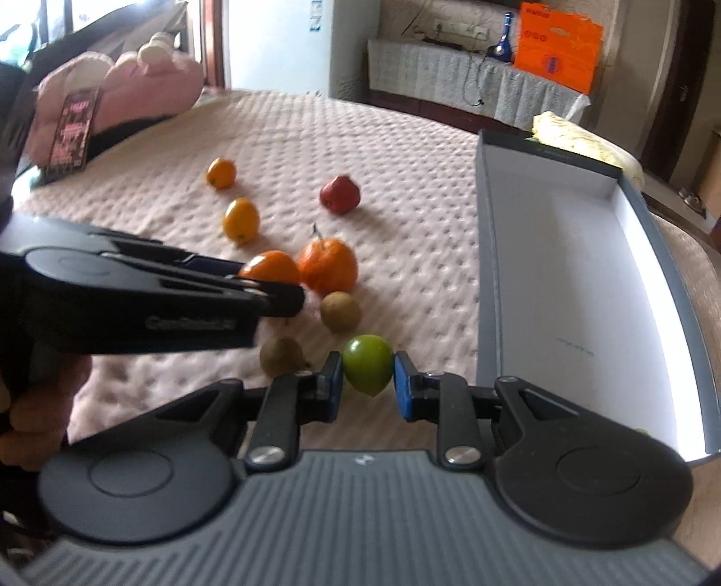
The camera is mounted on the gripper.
To fit around the red fruit at pixel (341, 194), the fingers should spread 3.2 centimetres.
When the red fruit at pixel (341, 194) and the green fruit at pixel (366, 354) are compared by camera distance, the farther is the red fruit.
A string stretched from the green fruit at pixel (366, 354) to the red fruit at pixel (341, 194) would measure 17.7 centimetres.
